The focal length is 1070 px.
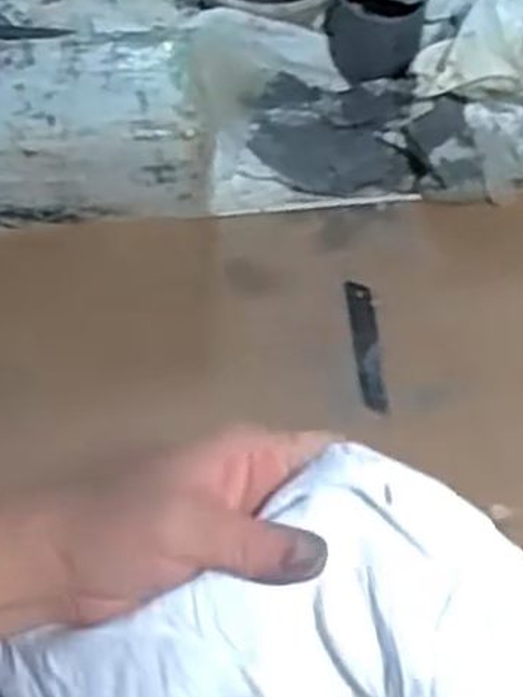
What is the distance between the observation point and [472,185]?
0.758 meters

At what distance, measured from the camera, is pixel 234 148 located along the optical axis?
80.9 centimetres

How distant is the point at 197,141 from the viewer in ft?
2.307

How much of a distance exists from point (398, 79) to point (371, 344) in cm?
22.9

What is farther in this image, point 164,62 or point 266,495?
point 164,62

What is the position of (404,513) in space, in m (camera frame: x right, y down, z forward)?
(0.049, 0.056, 0.367)

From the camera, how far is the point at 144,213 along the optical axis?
0.735 metres

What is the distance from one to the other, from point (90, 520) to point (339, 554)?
0.089 metres

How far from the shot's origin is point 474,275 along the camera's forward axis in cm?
72.4

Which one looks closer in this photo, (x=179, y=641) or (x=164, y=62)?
(x=179, y=641)

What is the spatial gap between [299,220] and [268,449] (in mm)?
391

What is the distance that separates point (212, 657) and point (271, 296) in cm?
36.1

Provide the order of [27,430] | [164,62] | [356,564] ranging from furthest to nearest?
[164,62] > [27,430] > [356,564]

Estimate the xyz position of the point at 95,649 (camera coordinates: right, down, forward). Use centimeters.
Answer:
(-6.4, 11.6, 41.1)

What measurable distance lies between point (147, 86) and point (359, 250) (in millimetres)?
179

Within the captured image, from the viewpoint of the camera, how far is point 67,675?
43.5 cm

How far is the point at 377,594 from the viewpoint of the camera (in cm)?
37.0

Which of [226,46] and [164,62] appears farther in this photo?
[226,46]

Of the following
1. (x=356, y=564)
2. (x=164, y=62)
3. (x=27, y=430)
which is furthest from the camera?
(x=164, y=62)

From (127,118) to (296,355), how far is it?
0.605 ft

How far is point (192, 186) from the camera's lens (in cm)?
73.0

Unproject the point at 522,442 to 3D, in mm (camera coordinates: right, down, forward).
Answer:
(159, 57, 654)

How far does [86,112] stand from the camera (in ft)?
2.243
